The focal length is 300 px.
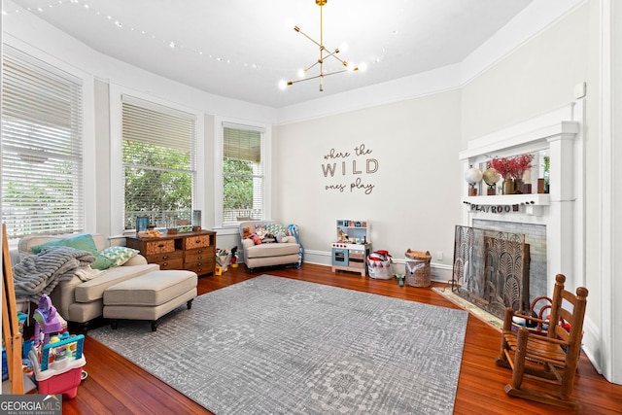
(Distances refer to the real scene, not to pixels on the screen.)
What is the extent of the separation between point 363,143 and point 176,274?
138 inches

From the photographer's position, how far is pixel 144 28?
3332 mm

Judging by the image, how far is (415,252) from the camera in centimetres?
440

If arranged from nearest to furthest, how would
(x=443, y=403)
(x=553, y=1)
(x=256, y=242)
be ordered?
(x=443, y=403) → (x=553, y=1) → (x=256, y=242)

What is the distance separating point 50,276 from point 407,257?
13.2 ft

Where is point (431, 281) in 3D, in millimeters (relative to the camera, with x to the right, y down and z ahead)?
(1789, 1092, 4398)

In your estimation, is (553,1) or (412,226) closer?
(553,1)

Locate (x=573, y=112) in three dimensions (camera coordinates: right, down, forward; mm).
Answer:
(2232, -809, 2525)

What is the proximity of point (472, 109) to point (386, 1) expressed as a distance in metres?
1.87

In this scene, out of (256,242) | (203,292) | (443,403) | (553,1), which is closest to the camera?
(443,403)

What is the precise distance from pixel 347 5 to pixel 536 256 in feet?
10.1

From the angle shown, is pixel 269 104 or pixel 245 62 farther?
pixel 269 104

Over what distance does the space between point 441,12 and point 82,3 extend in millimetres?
3597

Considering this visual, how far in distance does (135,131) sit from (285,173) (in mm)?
2683

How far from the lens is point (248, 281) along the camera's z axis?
14.5ft

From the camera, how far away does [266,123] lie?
597 cm

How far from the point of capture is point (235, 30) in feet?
11.0

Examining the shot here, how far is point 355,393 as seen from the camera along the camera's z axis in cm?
194

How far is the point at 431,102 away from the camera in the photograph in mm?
4406

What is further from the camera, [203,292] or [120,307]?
[203,292]

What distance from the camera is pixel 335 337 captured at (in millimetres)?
2656

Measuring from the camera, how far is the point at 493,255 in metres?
3.27

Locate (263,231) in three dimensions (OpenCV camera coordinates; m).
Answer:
(-0.86, 0.44, 5.41)
